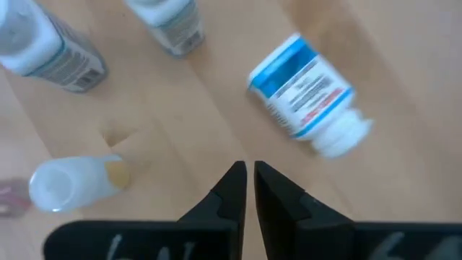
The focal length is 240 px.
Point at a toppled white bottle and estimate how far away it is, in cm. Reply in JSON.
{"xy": [302, 89], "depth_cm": 15.3}
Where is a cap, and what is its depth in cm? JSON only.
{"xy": [342, 134], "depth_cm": 15.3}
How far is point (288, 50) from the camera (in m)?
0.15
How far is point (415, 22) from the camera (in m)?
0.20
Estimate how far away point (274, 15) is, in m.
0.20
